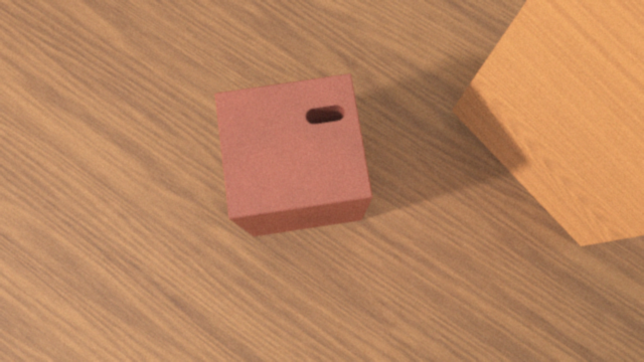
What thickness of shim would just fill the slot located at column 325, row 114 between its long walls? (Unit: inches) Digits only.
0.3
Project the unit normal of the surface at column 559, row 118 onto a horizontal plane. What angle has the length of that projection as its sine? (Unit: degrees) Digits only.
90
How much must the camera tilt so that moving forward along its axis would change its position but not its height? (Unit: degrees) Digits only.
78
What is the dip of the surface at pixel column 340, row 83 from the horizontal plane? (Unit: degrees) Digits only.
0
